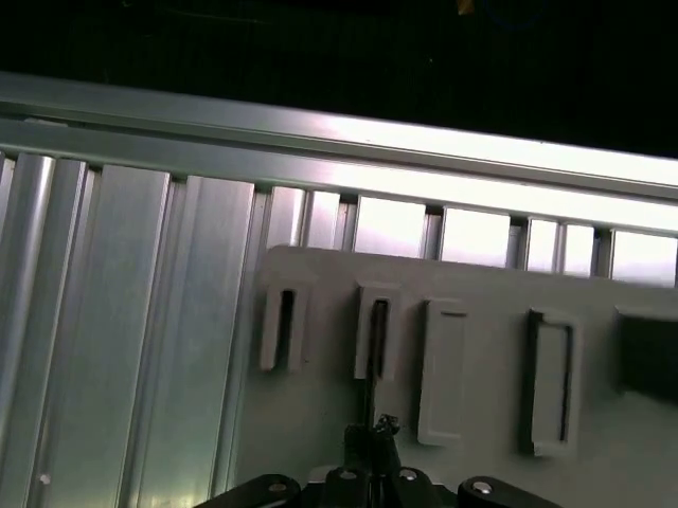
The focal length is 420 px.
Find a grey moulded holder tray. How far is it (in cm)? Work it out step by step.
Location: (528, 380)
Edge pixels: (457, 484), (474, 265)
Size in pixels = sqrt((474 - 457)^2 + (484 - 265)^2) = 220 px
True size ≈ 9.6 cm
Distance from the camera = focal length * true size / size in pixels = 420 * 9.6 / 220 = 18.3 cm
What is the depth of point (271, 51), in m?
0.99
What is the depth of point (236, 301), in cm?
18.9
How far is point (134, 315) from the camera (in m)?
0.19
